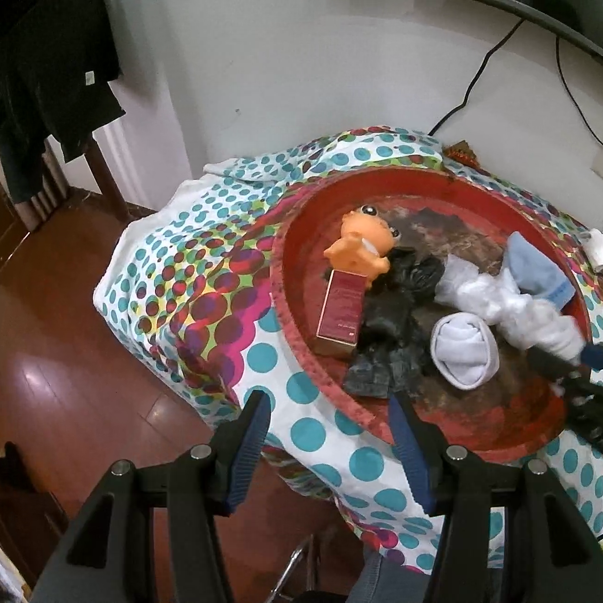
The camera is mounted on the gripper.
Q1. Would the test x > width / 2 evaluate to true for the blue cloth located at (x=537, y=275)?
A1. yes

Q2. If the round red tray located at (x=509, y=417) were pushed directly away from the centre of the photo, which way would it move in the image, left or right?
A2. right

